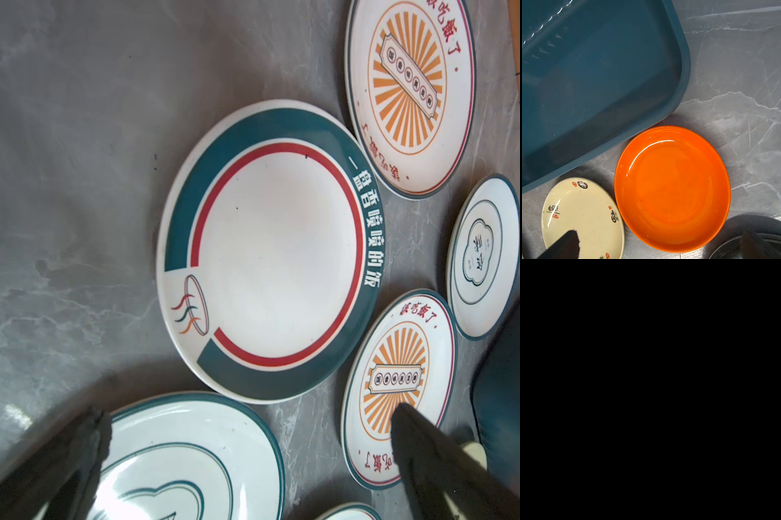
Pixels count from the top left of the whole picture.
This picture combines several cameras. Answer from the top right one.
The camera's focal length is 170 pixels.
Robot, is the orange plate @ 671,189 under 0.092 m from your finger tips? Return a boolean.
false
